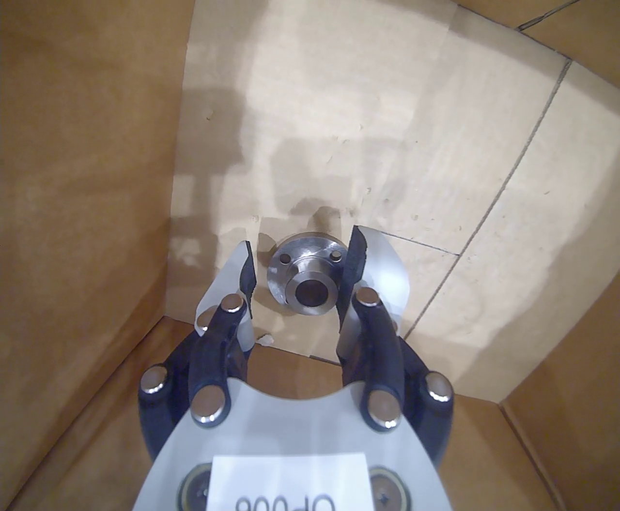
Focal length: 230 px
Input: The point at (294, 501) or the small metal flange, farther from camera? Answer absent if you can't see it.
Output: small metal flange
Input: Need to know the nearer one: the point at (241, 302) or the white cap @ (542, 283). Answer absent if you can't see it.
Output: absent
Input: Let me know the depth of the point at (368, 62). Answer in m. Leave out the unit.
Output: 0.103
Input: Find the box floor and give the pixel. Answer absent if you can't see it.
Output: (387, 121)
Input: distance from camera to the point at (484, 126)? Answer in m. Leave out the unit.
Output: 0.108
